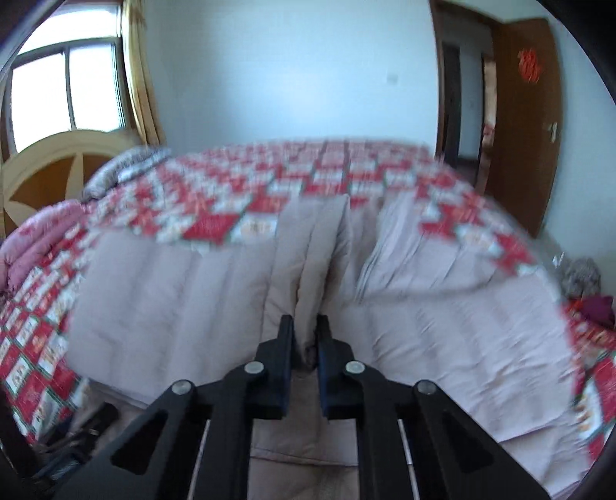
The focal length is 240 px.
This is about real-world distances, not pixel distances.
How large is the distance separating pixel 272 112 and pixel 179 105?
963mm

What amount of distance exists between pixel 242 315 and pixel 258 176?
52.4 centimetres

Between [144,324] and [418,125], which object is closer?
[144,324]

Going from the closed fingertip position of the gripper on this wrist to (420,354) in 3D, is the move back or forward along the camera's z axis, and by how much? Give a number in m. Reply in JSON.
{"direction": "forward", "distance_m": 0.040}

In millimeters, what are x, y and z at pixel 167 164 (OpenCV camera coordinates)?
(-779, -567, 1131)

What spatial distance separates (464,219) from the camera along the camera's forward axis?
15.04 inches

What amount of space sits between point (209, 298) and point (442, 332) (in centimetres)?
24.0

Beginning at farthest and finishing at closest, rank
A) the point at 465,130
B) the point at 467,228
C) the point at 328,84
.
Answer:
the point at 465,130
the point at 328,84
the point at 467,228

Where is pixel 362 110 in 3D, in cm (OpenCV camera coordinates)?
(50.7, -127.5, 164.0)

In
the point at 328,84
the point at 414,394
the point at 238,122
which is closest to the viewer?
the point at 414,394

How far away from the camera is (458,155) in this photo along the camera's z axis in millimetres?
2912

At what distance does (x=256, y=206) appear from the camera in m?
0.46

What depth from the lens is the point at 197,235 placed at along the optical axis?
396mm

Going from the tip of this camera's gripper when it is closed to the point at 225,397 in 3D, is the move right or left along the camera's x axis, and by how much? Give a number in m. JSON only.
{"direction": "left", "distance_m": 0.024}

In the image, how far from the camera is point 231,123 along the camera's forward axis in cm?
181.7

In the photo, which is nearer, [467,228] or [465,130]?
[467,228]

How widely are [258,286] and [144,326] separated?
0.14m

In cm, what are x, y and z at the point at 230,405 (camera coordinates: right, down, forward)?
(-2.1, 4.2, 5.7)

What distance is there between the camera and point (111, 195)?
32.87 inches

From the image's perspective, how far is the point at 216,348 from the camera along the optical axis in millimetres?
194

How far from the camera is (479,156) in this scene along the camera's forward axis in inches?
111.72

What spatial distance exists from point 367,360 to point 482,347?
11.4 centimetres

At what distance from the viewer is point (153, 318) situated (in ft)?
0.69

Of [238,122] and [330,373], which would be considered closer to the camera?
[330,373]

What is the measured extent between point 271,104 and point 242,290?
2014 mm

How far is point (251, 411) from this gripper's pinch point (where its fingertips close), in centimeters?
6.9

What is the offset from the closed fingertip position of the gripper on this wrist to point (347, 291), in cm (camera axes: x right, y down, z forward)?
(4.6, -0.6, 11.3)
